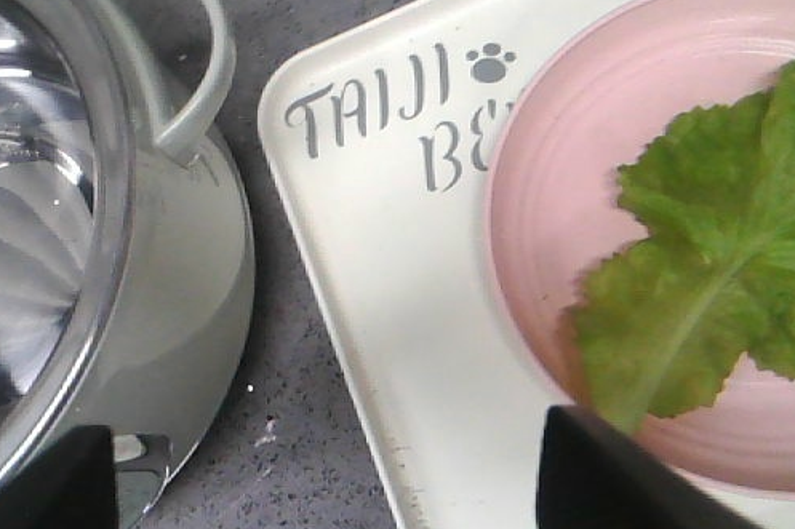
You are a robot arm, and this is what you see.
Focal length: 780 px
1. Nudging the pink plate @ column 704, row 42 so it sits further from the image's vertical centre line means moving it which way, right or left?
right
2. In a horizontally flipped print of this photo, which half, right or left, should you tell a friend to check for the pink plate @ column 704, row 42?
left
